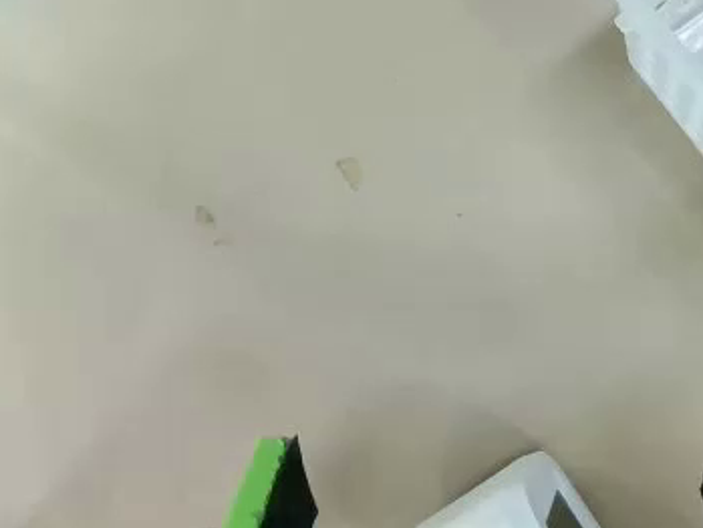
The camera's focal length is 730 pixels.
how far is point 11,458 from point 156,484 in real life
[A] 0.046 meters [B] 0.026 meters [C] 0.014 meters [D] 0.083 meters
[D]
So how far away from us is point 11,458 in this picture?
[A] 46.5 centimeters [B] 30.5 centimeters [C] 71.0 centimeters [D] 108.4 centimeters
[B]
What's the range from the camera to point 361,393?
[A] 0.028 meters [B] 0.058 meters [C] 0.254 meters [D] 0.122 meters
[C]
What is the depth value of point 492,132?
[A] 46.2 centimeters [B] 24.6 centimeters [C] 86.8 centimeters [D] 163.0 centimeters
[B]
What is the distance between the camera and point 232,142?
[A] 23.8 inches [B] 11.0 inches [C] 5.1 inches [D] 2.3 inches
[B]
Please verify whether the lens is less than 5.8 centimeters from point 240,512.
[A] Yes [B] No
[B]
